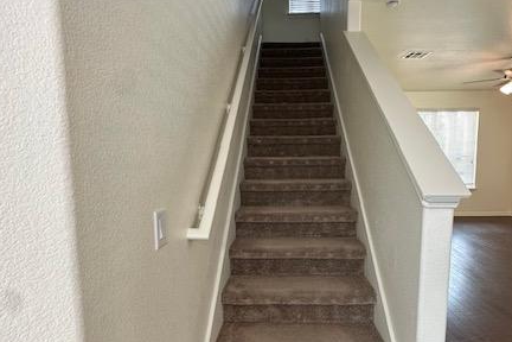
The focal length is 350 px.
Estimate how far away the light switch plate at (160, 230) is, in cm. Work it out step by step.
Edge pixels: (158, 210), (160, 249)
Real span ≈ 11.8 cm
Apparent span = √((160 − 158)² + (249 − 210)²) = 39 px
Depth = focal length × real span ÷ apparent span = 350 × 11.8 ÷ 39 = 105.9 cm
